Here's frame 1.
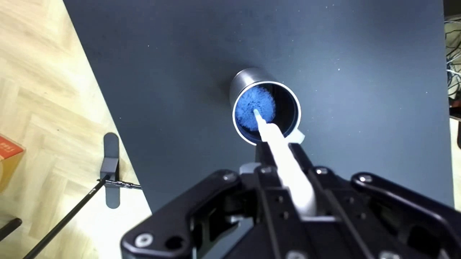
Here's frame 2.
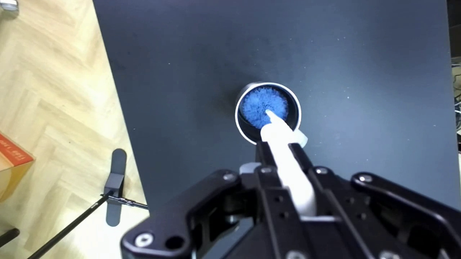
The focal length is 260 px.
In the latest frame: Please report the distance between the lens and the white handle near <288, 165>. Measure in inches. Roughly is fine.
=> 5 inches
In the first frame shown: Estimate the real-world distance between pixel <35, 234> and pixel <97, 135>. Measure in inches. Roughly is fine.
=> 29 inches
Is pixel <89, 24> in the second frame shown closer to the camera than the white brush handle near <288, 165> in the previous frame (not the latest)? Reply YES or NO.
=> NO
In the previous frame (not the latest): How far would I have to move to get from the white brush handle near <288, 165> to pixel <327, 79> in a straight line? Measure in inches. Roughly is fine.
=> 18 inches
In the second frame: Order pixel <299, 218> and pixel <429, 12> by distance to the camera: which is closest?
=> pixel <299, 218>
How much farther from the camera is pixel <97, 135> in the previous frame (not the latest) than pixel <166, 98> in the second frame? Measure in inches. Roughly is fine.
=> 30 inches
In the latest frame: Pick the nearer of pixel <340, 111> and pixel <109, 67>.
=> pixel <340, 111>
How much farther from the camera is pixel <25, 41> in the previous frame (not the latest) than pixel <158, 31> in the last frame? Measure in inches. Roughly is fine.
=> 26 inches
